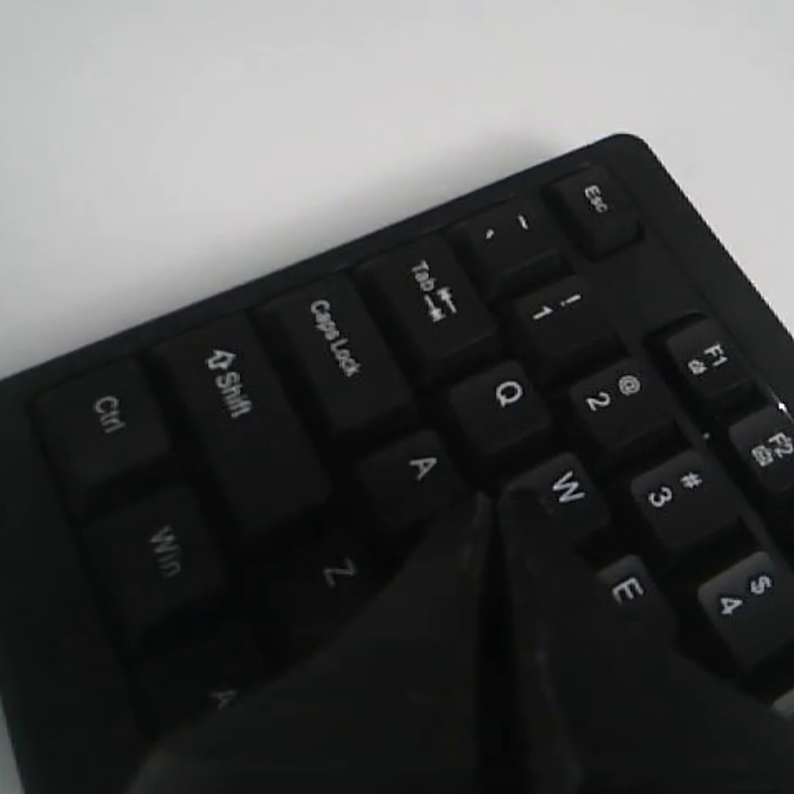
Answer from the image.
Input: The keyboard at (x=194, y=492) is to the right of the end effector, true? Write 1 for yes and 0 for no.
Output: 0
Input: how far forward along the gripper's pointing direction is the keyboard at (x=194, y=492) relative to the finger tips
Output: 0.013 meters more.
